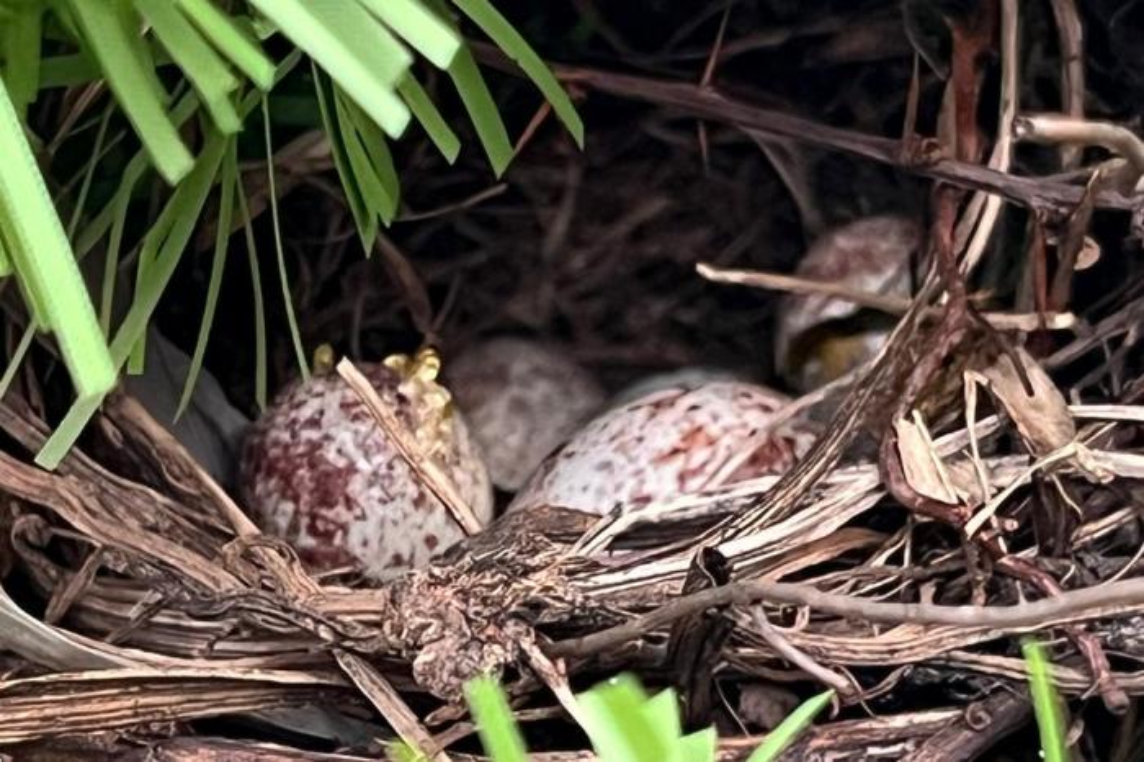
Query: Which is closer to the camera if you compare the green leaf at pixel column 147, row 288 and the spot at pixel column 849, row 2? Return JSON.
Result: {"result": "green leaf at pixel column 147, row 288"}
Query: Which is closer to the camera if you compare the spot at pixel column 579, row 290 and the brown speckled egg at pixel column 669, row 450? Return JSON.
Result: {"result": "brown speckled egg at pixel column 669, row 450"}
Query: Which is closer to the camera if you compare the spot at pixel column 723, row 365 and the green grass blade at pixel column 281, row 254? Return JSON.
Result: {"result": "green grass blade at pixel column 281, row 254"}
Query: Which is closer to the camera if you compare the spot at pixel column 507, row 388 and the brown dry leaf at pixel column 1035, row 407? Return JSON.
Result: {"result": "brown dry leaf at pixel column 1035, row 407"}
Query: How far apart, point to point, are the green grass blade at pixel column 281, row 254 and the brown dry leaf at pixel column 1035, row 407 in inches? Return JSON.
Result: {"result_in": 2.6}
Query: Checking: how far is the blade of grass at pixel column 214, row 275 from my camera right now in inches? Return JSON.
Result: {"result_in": 8.2}
